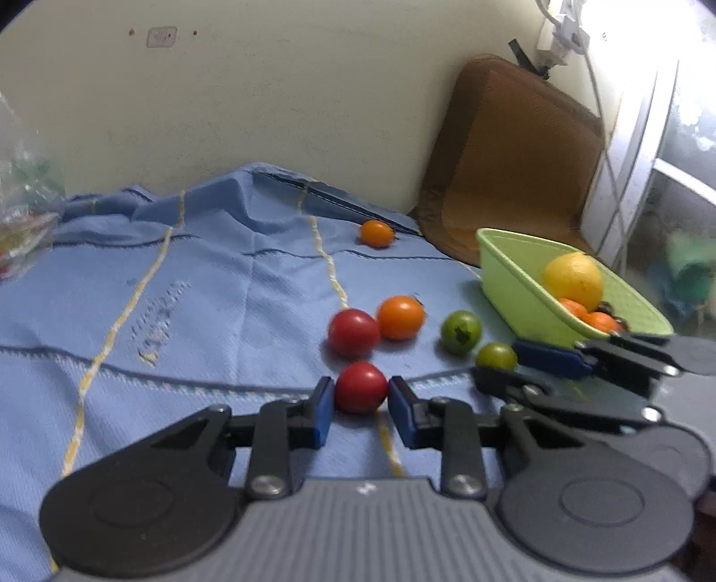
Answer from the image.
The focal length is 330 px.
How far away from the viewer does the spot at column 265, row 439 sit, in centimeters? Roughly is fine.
roughly 8 centimeters
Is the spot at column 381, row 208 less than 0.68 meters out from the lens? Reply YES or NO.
YES
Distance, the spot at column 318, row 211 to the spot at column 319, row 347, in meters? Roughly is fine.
roughly 0.23 meters
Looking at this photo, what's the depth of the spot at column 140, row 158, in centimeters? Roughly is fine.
roughly 28 centimeters
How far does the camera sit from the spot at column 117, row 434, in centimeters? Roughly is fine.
roughly 11 centimeters
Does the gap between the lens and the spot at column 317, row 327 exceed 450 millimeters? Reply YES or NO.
NO
